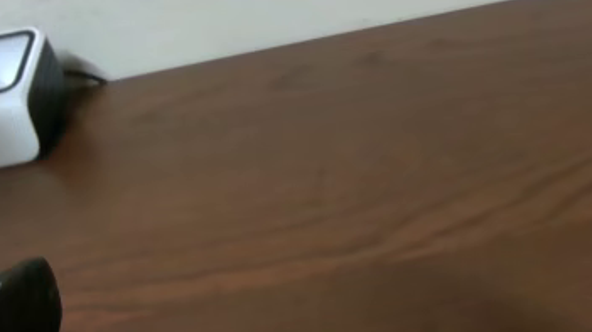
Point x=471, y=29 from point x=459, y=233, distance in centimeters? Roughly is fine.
29
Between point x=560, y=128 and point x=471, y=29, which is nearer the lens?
point x=560, y=128
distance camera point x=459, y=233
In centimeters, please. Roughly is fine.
33
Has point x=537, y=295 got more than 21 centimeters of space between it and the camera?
Yes.
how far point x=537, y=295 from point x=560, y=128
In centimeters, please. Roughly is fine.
15
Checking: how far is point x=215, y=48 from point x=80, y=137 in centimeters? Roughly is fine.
17
